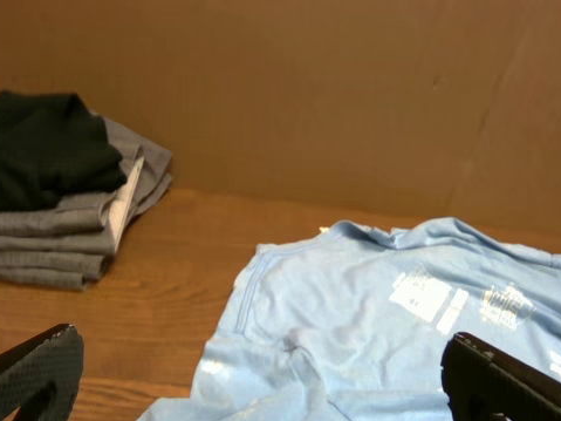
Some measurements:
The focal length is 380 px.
For a robot that picked up the fabric seen at (2, 154), which way would it carry it to reach the blue cloth seen at (354, 299), left or right in the frame? right
Does the gripper overshoot the blue cloth seen at (354, 299) with its fingertips when it advances 200mm in its pointing direction? Yes or no? No.
In the picture, does the path from the fabric seen at (2, 154) to the blue cloth seen at (354, 299) go down or up? down
